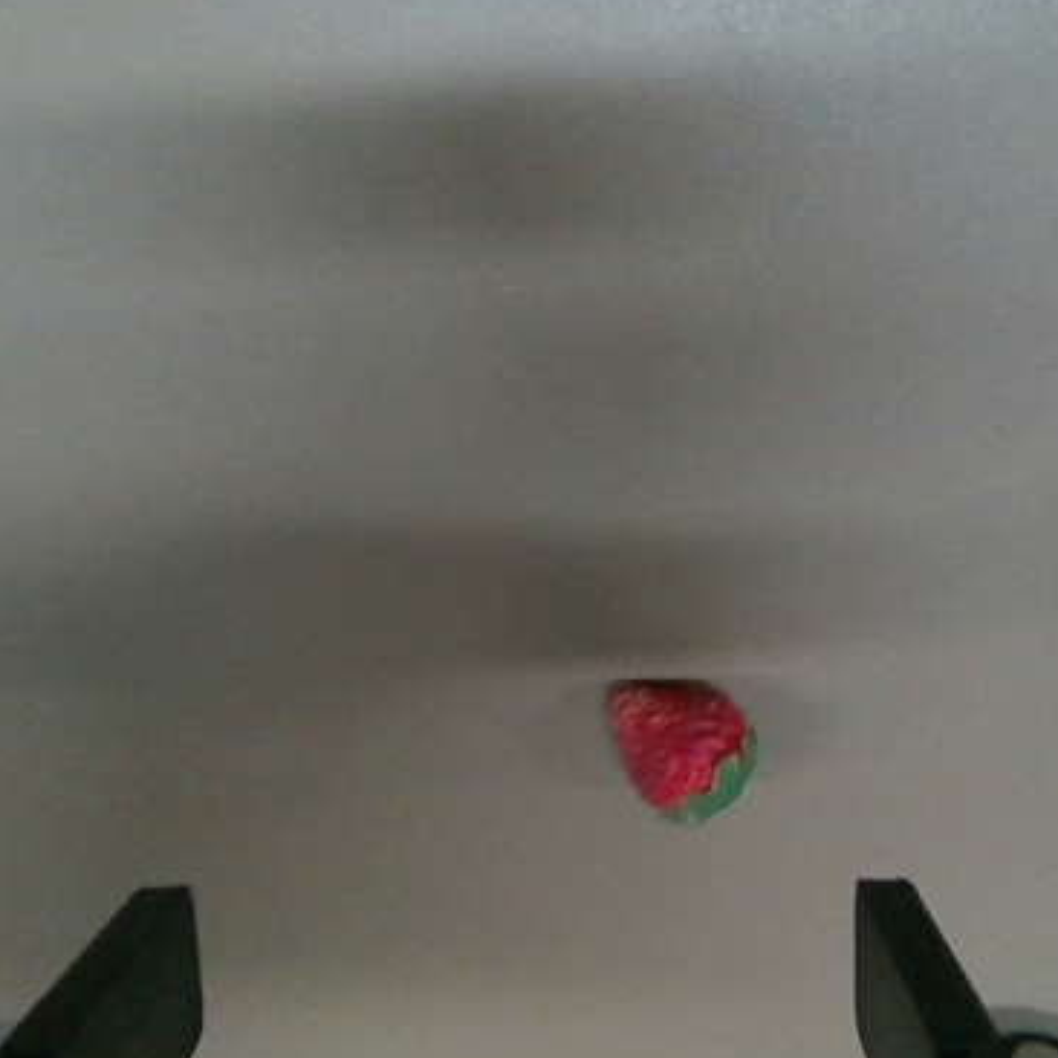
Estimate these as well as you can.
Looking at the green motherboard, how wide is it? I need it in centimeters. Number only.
No green motherboard in this image

Point to the green-capped strawberry.
(680, 744)

